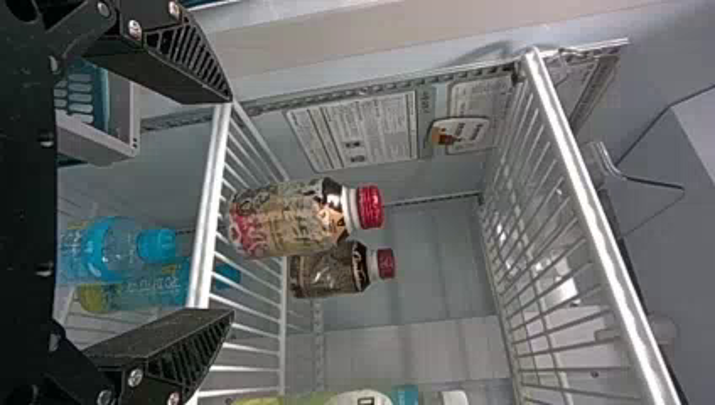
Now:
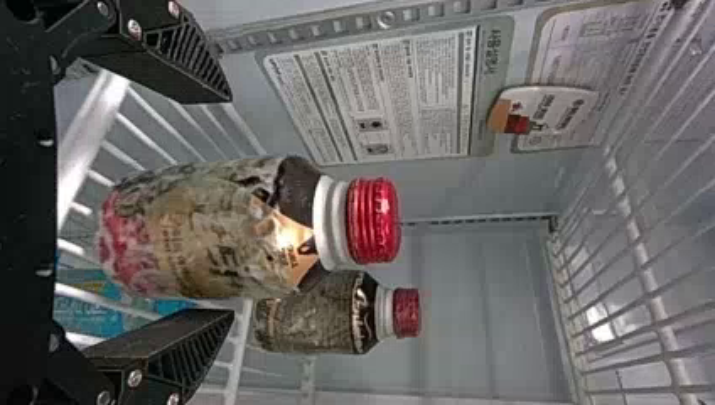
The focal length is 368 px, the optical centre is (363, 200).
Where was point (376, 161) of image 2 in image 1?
[358, 166]
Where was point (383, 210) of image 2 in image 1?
[375, 201]
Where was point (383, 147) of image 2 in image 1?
[361, 157]
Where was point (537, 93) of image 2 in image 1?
[454, 122]
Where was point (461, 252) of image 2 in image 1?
[419, 224]
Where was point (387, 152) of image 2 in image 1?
[363, 160]
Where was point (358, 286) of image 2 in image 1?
[354, 249]
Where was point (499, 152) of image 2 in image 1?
[438, 155]
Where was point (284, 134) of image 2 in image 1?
[294, 153]
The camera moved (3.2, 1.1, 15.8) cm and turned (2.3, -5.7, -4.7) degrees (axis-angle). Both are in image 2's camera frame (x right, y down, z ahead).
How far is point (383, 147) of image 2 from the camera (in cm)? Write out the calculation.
Same point in image 1: (361, 157)
Lens distortion: small
With the camera's turn undone = (361, 157) rotated by (-2.3, 5.7, 4.7) degrees = (401, 173)
Shift in y = 173 - 147 = 26 px
Pixels from centre = 173 - 200 = -27 px
Depth = (focal length * move down - pixels from centre * move ahead) / shift = (368 * 1.1 - (-27) * 15.8) / 26 = (404.8 - (-426.6)) / 26 = 831.4 / 26 = 32.0 cm
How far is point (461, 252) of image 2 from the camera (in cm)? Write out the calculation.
Same point in image 1: (419, 224)
Lens distortion: small
With the camera's turn undone = (419, 224) rotated by (-2.3, 5.7, 4.7) degrees = (455, 246)
Shift in x = 455 - 461 = -6 px, too small to triangulate
Estimated depth ~ 44.9 cm
